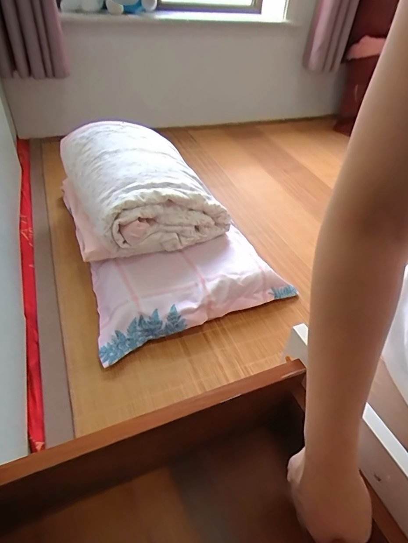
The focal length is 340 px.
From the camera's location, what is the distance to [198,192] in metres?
0.857

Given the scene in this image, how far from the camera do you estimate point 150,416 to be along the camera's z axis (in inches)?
14.45

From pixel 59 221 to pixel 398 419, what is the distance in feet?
3.413

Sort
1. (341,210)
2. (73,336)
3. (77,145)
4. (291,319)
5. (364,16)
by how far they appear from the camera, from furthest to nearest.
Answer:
(364,16), (77,145), (291,319), (73,336), (341,210)

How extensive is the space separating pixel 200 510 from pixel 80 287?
24.90 inches

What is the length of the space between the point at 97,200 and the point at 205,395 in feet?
1.946

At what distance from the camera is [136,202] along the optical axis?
761 millimetres

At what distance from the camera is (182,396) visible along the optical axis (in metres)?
0.676

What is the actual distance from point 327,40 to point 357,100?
358 mm

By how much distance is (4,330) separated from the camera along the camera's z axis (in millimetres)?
1915

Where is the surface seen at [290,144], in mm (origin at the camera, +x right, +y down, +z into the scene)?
(454, -668, 1802)

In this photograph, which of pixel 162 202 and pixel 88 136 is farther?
pixel 88 136

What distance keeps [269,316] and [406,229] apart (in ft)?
2.003

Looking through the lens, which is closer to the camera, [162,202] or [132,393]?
[132,393]

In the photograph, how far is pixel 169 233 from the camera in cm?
83.4

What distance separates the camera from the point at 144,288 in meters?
0.780

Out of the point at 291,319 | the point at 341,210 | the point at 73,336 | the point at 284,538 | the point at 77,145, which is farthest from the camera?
the point at 77,145

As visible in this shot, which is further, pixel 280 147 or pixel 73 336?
pixel 280 147

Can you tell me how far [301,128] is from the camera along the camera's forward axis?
191.5 centimetres

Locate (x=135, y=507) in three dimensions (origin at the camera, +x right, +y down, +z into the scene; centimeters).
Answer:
(-8.2, 28.4, 41.3)

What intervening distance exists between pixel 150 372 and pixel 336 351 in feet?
1.626

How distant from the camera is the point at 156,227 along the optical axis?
0.807m

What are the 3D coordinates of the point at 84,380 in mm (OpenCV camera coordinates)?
(-241, 221, 697)
